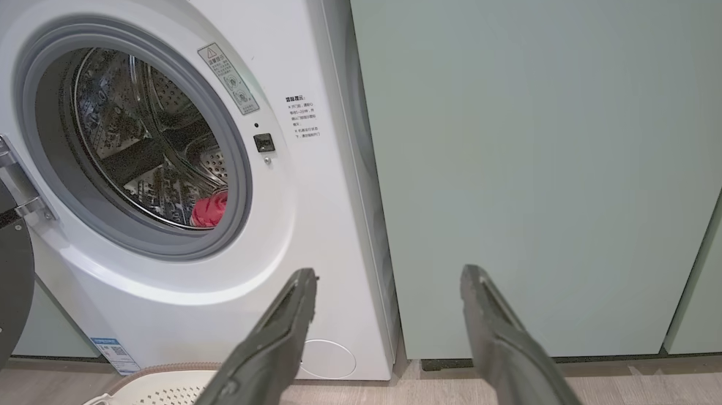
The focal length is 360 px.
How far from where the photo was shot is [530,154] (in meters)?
0.406

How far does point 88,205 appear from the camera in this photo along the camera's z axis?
57.4 centimetres

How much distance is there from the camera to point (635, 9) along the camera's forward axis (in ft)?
1.068

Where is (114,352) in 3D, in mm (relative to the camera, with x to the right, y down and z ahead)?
(-501, 307, 732)

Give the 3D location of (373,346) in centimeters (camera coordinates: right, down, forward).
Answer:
(2.3, 24.6, 59.6)

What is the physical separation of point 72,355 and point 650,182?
3.608 feet

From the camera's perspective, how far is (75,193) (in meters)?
0.565

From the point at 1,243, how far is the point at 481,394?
2.601 feet

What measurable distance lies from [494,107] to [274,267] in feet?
1.235

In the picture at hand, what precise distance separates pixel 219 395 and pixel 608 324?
0.622 m

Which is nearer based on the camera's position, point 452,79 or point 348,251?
point 452,79

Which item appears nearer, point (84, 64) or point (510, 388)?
point (510, 388)

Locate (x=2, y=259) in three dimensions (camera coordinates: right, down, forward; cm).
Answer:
(-51.5, 8.2, 52.0)

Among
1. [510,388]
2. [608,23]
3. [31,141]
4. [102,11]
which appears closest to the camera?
[510,388]

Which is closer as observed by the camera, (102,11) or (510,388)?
(510,388)

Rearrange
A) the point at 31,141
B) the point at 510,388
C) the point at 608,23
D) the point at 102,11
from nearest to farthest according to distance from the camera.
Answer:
the point at 510,388, the point at 608,23, the point at 102,11, the point at 31,141

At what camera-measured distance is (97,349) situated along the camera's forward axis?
74.8 centimetres

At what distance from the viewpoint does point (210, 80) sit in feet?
1.425

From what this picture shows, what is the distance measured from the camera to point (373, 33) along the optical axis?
0.370 meters

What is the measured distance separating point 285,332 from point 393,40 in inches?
13.93

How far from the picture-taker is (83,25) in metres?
0.424

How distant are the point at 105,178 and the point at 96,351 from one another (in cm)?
39.6

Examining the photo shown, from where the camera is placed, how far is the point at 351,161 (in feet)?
1.474
